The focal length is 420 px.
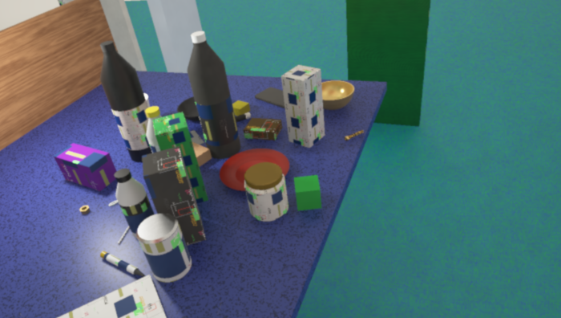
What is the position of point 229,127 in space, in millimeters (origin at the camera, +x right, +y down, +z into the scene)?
(-126, -78, 1029)

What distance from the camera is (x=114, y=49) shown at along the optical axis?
96.1 cm

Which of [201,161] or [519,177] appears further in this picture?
[519,177]

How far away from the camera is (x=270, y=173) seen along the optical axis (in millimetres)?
827

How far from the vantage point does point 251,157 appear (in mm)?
1040

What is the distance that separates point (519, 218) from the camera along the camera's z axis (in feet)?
5.945

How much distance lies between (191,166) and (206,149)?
18.5cm

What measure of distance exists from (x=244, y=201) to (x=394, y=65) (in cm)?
167.9

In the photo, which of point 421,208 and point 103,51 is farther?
point 421,208

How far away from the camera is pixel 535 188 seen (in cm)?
194.9

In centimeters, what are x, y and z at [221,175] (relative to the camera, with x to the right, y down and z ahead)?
(-14.0, 3.9, 98.3)

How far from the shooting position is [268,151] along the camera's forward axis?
1.044m

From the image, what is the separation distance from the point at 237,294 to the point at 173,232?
0.154 meters

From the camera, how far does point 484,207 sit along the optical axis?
1.885m

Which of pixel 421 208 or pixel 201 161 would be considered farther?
pixel 421 208

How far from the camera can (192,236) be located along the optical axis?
818 mm

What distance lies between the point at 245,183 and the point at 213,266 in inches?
6.80
